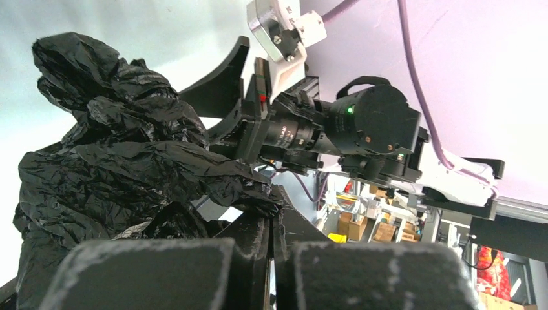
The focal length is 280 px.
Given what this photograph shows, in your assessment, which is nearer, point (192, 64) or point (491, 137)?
point (192, 64)

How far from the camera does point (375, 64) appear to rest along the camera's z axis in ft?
2.309

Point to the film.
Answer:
[123, 162]

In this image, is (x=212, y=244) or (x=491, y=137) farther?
(x=491, y=137)

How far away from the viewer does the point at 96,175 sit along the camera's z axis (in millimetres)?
114

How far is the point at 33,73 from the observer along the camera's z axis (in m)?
0.261

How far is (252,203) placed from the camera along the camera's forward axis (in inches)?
4.19

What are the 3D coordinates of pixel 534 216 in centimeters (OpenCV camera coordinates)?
(73.2, 17.2, 77.8)

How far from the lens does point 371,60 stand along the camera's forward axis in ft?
2.304

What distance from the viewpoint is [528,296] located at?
2785mm

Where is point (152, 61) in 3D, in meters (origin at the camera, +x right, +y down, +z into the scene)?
(-0.161, -0.125, 0.362)

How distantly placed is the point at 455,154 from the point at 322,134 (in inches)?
26.48

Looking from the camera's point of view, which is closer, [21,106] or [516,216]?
[21,106]

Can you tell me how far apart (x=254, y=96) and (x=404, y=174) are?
0.188 metres

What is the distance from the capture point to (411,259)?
0.105 feet

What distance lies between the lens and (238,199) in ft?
0.350

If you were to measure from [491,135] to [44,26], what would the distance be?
881mm

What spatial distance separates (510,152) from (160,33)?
0.839m
